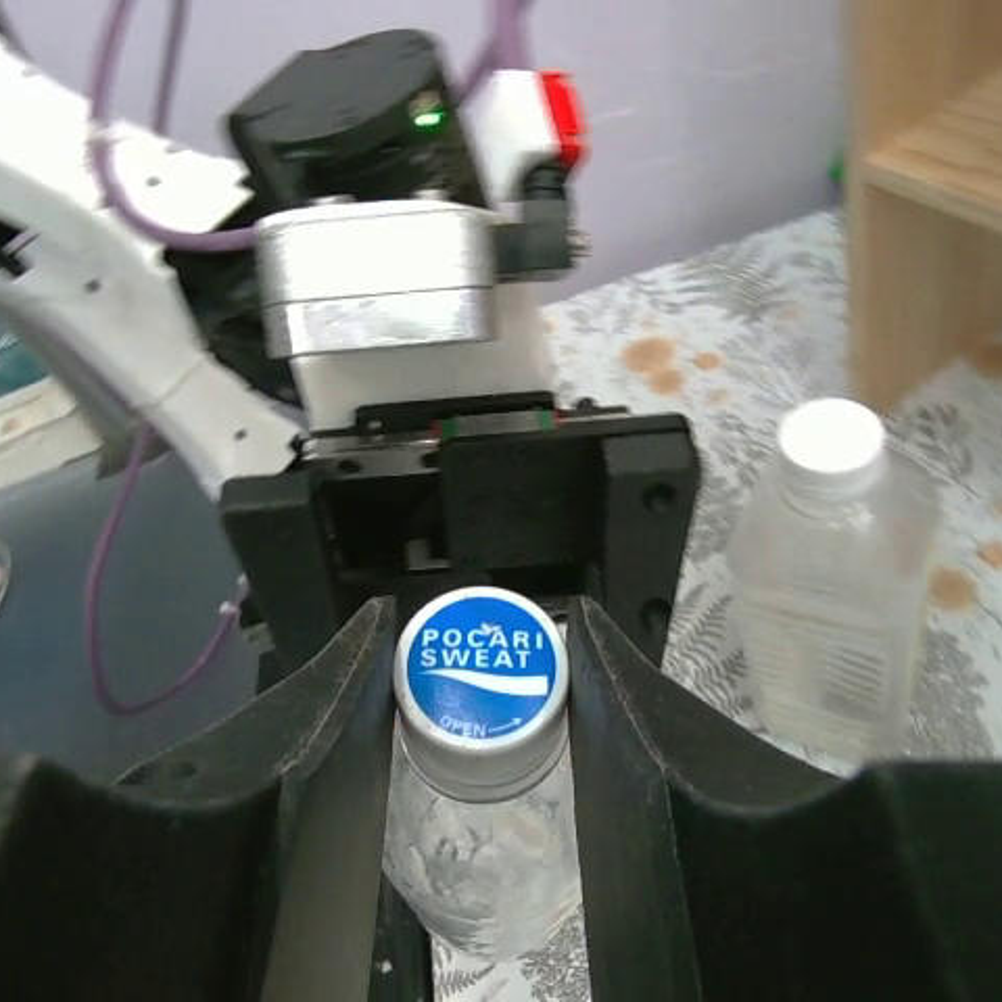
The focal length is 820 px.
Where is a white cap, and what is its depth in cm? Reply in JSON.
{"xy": [481, 656], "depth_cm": 12.6}
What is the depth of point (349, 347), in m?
0.15
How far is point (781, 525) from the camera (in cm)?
34.1
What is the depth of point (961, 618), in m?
0.49
